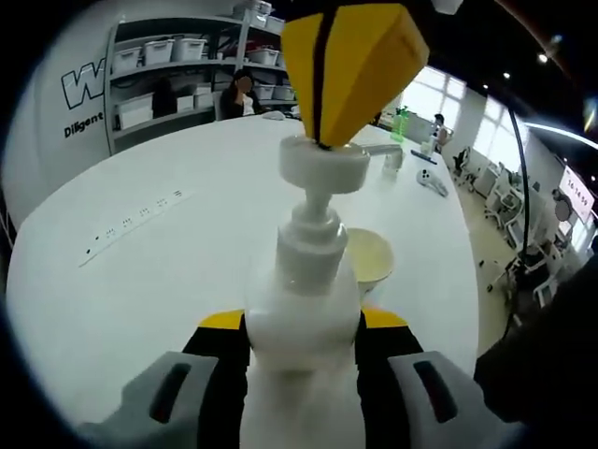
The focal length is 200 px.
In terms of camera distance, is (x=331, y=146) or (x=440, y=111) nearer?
(x=331, y=146)

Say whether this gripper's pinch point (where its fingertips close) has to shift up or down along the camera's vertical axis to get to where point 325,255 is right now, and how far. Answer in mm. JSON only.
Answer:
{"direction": "up", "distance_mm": 39}

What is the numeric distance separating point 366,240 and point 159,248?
0.952 ft

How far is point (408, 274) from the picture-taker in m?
0.28

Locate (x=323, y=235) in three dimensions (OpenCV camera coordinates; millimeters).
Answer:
(7, 3, 72)

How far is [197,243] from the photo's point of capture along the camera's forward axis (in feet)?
0.87

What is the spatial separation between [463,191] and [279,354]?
4692 mm

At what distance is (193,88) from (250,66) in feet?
2.66

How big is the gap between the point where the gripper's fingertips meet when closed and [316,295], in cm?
4.3

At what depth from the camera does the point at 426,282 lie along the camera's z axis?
0.875 feet

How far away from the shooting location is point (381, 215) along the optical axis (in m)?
0.39

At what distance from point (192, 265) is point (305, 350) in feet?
0.70

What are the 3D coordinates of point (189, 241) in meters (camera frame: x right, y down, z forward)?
(-0.174, 0.024, 0.264)

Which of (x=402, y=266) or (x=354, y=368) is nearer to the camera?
(x=354, y=368)

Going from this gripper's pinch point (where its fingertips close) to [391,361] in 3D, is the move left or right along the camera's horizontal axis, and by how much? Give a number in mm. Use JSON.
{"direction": "right", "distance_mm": 36}

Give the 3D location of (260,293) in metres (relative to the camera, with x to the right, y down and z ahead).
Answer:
(-0.021, 0.032, 0.089)

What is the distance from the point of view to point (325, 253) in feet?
0.24

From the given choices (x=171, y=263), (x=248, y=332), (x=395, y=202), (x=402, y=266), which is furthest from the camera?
(x=395, y=202)

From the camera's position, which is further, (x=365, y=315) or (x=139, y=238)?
(x=139, y=238)

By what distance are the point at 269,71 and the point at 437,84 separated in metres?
4.29

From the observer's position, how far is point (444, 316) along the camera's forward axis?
21.7cm

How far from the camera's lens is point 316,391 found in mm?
143

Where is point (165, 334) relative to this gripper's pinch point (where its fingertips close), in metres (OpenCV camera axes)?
(-0.151, 0.070, 0.030)

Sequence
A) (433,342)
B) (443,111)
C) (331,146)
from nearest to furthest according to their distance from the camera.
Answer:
(331,146), (433,342), (443,111)

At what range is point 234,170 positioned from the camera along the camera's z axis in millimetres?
456

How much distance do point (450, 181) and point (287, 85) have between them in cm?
353.5

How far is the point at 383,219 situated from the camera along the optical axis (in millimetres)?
385
